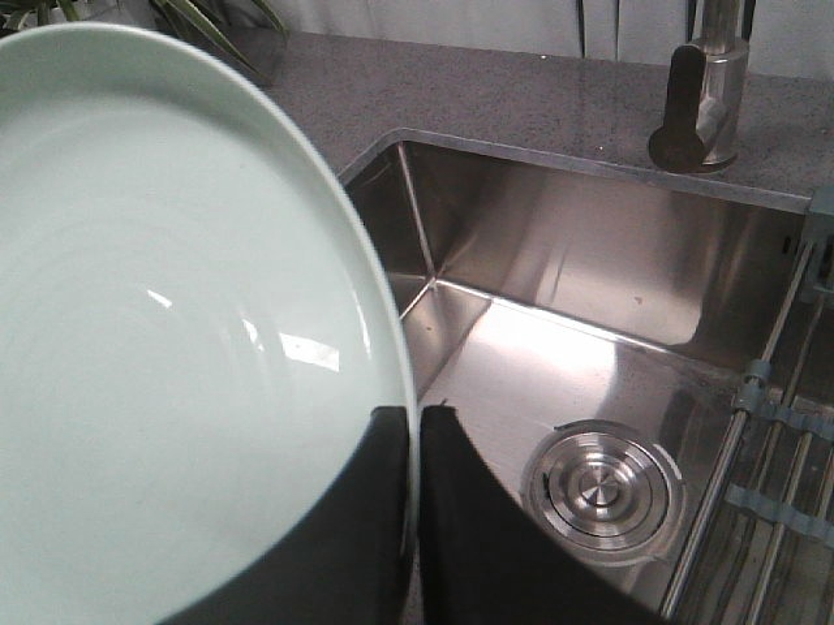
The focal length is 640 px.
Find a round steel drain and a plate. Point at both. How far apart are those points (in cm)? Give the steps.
Round steel drain: pixel (603, 487), depth ≈ 56.4 cm
Plate: pixel (201, 339), depth ≈ 15.2 cm
Gap across the image ≈ 26.6 cm
Depth gap = 56.4 - 15.2 = 41.2 cm
Distance = √(gap across the image² + depth gap²) = √(26.6² + 41.2²) = 49.0 cm
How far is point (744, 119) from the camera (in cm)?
55.6
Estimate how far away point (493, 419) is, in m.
0.633
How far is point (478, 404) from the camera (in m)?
0.649
